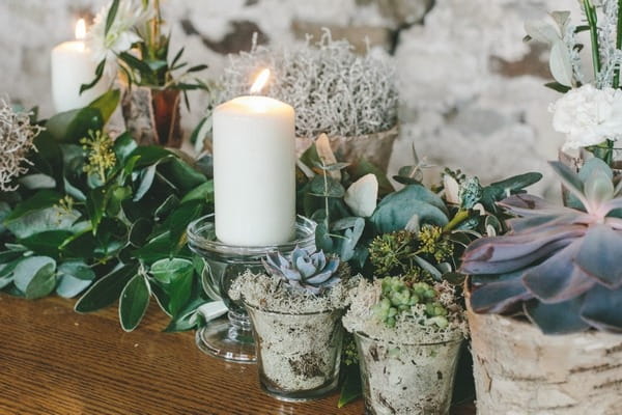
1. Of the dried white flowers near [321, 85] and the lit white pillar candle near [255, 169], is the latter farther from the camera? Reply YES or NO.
NO
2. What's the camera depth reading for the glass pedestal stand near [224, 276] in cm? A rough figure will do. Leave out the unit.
110
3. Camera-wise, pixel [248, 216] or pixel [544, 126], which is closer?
pixel [248, 216]
